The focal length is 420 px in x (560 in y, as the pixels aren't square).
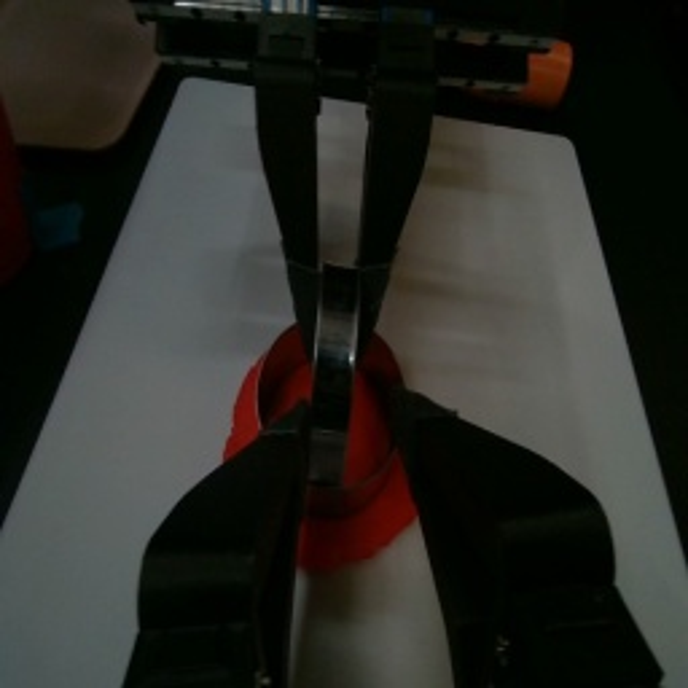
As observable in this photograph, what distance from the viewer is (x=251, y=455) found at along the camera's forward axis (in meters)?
0.103

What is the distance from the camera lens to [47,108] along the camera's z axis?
0.254m

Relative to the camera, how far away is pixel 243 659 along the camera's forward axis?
6.7 cm

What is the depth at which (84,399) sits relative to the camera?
0.585 ft

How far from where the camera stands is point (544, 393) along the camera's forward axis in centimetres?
19.4

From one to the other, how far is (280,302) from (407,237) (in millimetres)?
76

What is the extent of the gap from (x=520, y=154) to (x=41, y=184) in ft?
0.938

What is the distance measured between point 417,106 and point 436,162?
0.134 metres

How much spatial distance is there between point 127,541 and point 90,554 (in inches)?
0.52

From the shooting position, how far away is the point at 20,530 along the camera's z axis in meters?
0.154

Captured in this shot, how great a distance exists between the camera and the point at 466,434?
0.105m

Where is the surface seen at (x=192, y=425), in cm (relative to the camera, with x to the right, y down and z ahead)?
(-6.4, 2.6, 17.6)

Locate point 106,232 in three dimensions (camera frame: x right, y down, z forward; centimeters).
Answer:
(-12.6, -4.4, 21.9)

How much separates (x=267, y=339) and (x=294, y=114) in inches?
3.34

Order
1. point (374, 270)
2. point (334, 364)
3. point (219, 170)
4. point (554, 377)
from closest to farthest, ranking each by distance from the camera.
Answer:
point (334, 364), point (374, 270), point (554, 377), point (219, 170)

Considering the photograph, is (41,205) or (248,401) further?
(41,205)

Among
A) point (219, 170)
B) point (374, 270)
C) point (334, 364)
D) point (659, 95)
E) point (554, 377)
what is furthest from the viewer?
point (659, 95)

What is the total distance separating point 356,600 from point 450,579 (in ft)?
0.182

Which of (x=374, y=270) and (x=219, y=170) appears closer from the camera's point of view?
(x=374, y=270)

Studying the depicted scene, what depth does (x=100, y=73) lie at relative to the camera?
271mm

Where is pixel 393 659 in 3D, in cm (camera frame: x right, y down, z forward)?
(1.7, 8.1, 14.4)

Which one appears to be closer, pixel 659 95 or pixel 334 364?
pixel 334 364

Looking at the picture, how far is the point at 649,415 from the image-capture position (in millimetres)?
193
